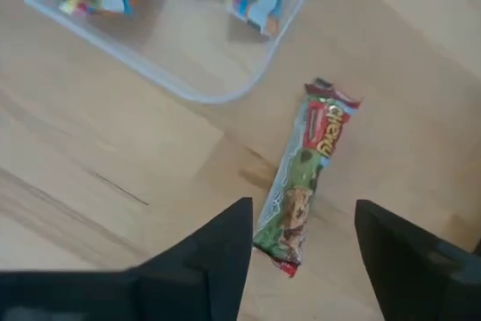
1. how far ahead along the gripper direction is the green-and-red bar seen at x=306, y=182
Around 0.06 m to go.
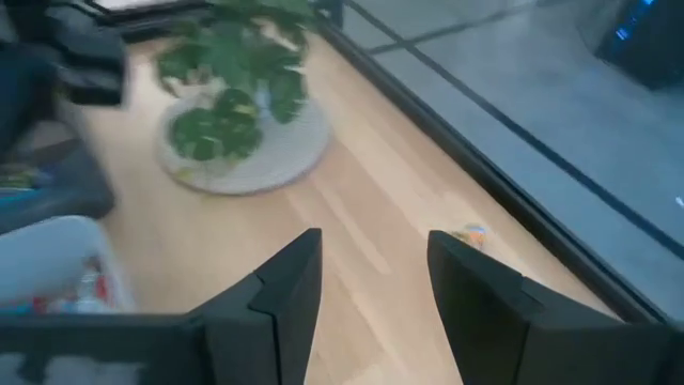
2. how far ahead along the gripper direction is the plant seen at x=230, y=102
Around 0.24 m to go.
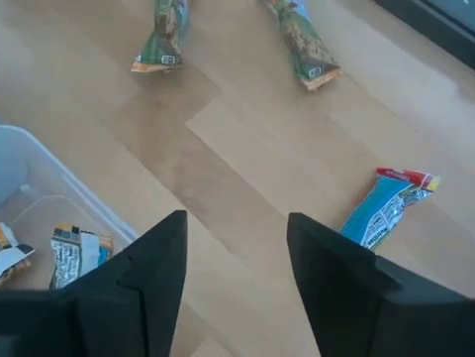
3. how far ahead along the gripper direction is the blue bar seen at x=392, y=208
Around 0.10 m to go.
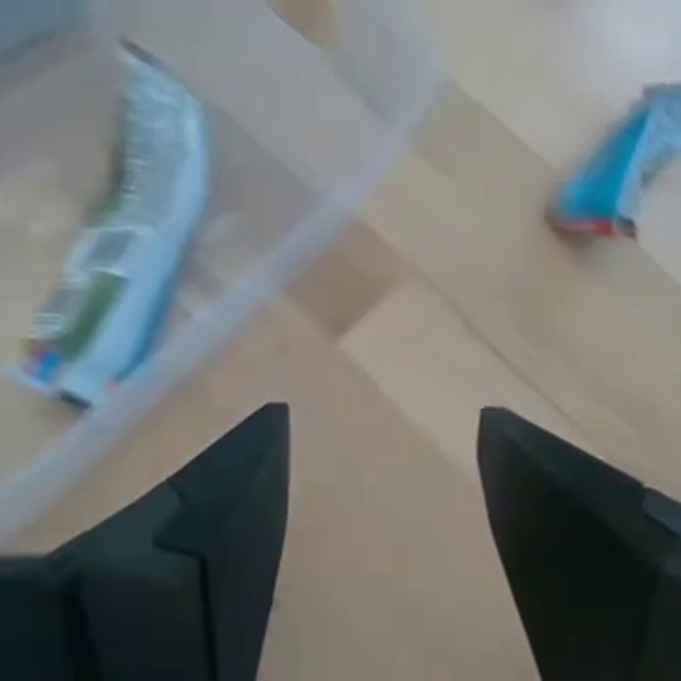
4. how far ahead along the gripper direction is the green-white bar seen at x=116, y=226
Around 0.09 m to go.
